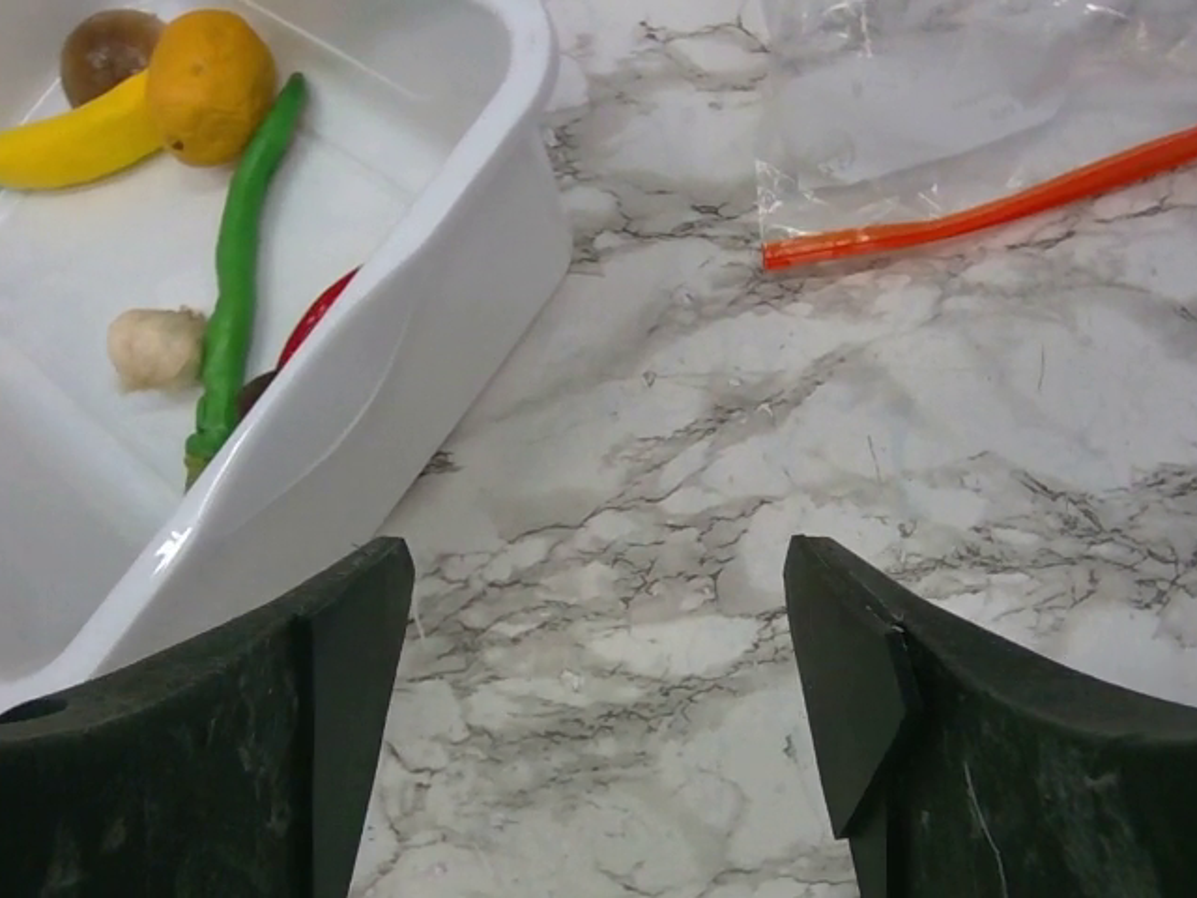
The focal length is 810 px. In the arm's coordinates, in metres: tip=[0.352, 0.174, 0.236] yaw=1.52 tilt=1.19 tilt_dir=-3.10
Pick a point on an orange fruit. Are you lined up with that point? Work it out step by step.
Orange fruit: at (214, 70)
Spot straight below the gripper: (724, 641)
Error right in the picture ~ -0.246 m
Error up in the picture ~ 0.290 m
Picture right, in the arm's axes = (cos(yaw), sin(yaw)) = (cos(1.52), sin(1.52)) = (0.051, 0.999)
Picture up, in the arm's axes = (-sin(yaw), cos(yaw)) = (-0.999, 0.051)
Move = error right * picture right + error up * picture up = -0.246 * (0.051, 0.999) + 0.290 * (-0.999, 0.051) = (-0.302, -0.231) m
Goal = tip + move = (0.352, 0.174) + (-0.302, -0.231) = (0.050, -0.057) m
Distance to move = sqrt((-0.302)**2 + (-0.231)**2) = 0.380 m
Lined up (within 0.02 m)? 0.380 >= 0.02, so no
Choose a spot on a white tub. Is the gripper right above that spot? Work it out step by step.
White tub: at (38, 562)
Spot straight below the gripper: (724, 641)
Error right in the picture ~ -0.279 m
Error up in the picture ~ 0.032 m
Picture right, in the arm's axes = (cos(yaw), sin(yaw)) = (cos(1.52), sin(1.52)) = (0.051, 0.999)
Picture up, in the arm's axes = (-sin(yaw), cos(yaw)) = (-0.999, 0.051)
Move = error right * picture right + error up * picture up = -0.279 * (0.051, 0.999) + 0.032 * (-0.999, 0.051) = (-0.046, -0.277) m
Goal = tip + move = (0.352, 0.174) + (-0.046, -0.277) = (0.306, -0.103) m
Distance to move = sqrt((-0.046)**2 + (-0.277)**2) = 0.281 m
Lined up (within 0.02 m)? 0.281 >= 0.02, so no
